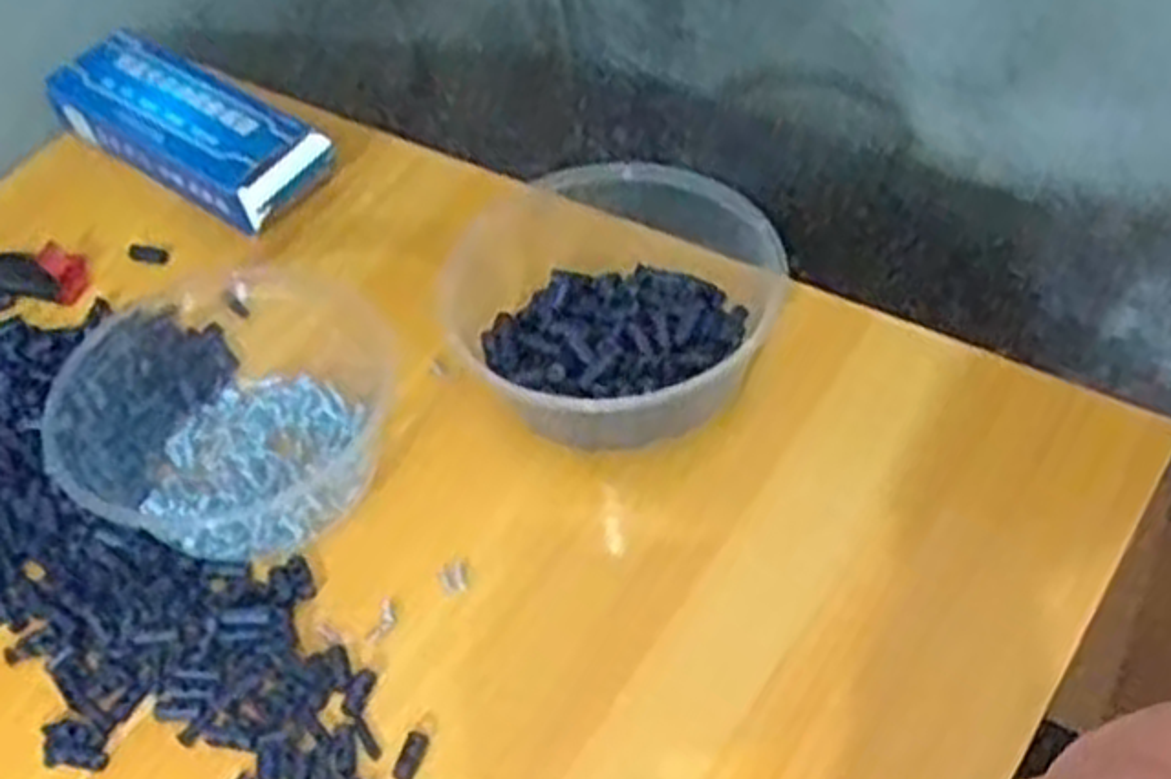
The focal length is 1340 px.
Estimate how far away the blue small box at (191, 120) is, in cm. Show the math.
Opposite edges: (71, 59), (304, 195)
Actual size ~ 13.4 cm
Size in the image = sqrt((304 - 71)**2 + (195 - 59)**2) = 270 px
Distance = focal length * actual size / size in the image = 1340 * 13.4 / 270 = 66.5 cm
